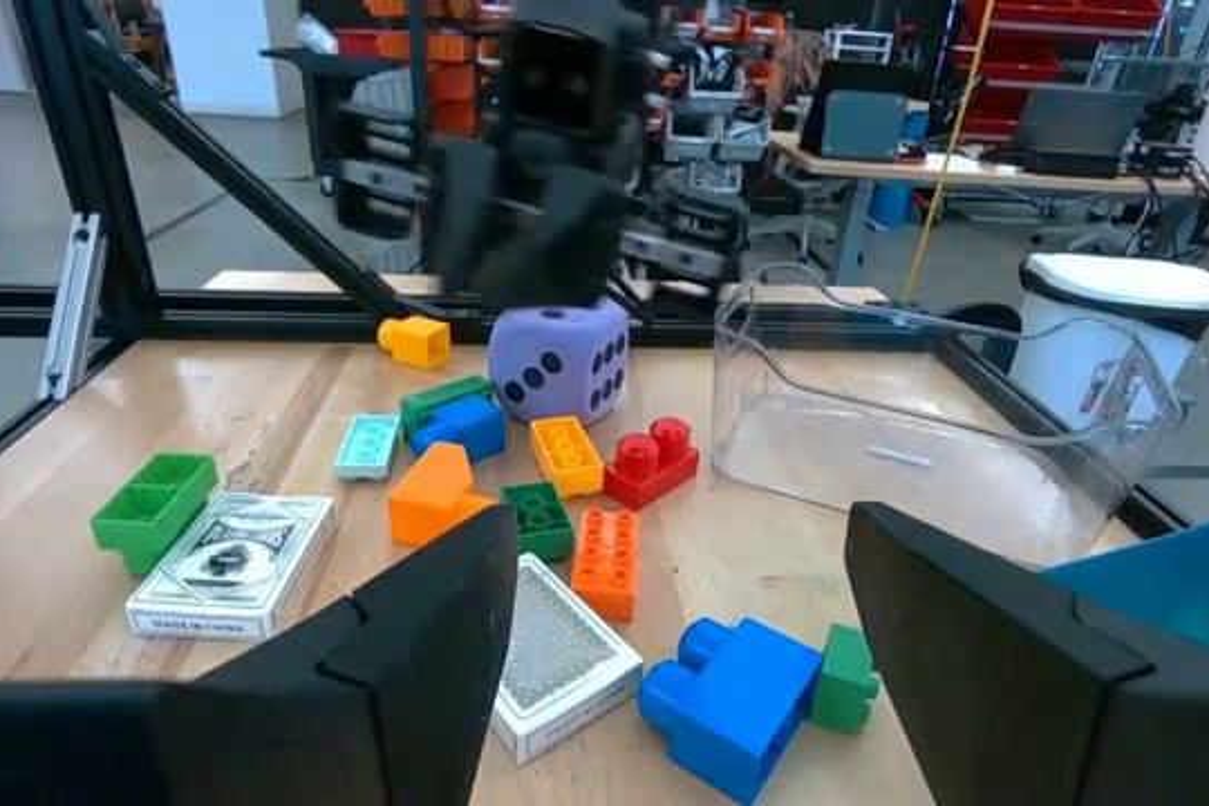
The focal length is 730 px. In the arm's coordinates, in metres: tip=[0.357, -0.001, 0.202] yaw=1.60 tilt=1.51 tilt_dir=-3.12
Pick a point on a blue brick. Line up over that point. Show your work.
Blue brick: pixel (724, 697)
Where the gripper would land: below the image
Error right in the image ≈ 0.041 m
Error up in the image ≈ 0.124 m
Image right, in the arm's axes = (cos(yaw), sin(yaw)) = (cos(1.60), sin(1.60)) = (-0.029, 1.000)
Image up, in the arm's axes = (-sin(yaw), cos(yaw)) = (-1.000, -0.029)
Move = error right · image right + error up · image up = 0.041 · (-0.029, 1.000) + 0.124 · (-1.000, -0.029) = (-0.125, 0.037) m
New position = tip + move = (0.357, -0.001) + (-0.125, 0.037) = (0.232, 0.036) m
Distance to move = √((-0.125)² + 0.037²) = 0.130 m
Lined up before moving (within 0.02 m)? 0.130 ≥ 0.02, so no
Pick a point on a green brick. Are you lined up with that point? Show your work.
Green brick: pixel (545, 527)
Where the gripper would land: below the image
Error right in the image ≈ -0.041 m
Error up in the image ≈ 0.240 m
Image right, in the arm's axes = (cos(yaw), sin(yaw)) = (cos(1.60), sin(1.60)) = (-0.029, 1.000)
Image up, in the arm's axes = (-sin(yaw), cos(yaw)) = (-1.000, -0.029)
Move = error right · image right + error up · image up = -0.041 · (-0.029, 1.000) + 0.240 · (-1.000, -0.029) = (-0.239, -0.048) m
New position = tip + move = (0.357, -0.001) + (-0.239, -0.048) = (0.118, -0.049) m
Distance to move = √((-0.239)² + (-0.048)²) = 0.244 m
Lined up (within 0.02 m)? 0.244 ≥ 0.02, so no
